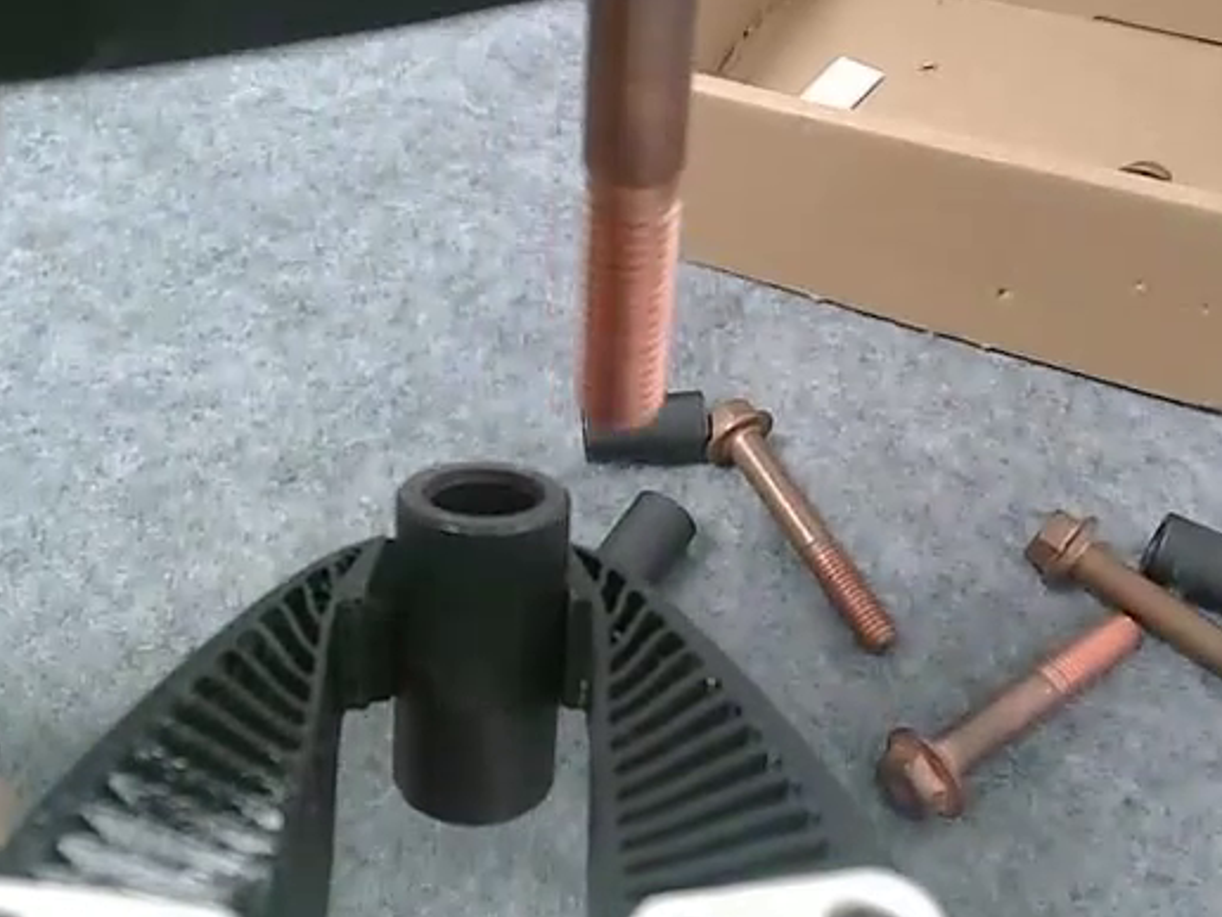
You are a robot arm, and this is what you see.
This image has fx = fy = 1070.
How long do you think the black sleeve near [474, 643] is? Answer: 4.2 centimetres
Let's figure out how wide the black sleeve near [474, 643] is. Answer: 2.2 centimetres
Compute the depth of the black sleeve near [474, 643] in camera coordinates. Answer: 11.2 centimetres
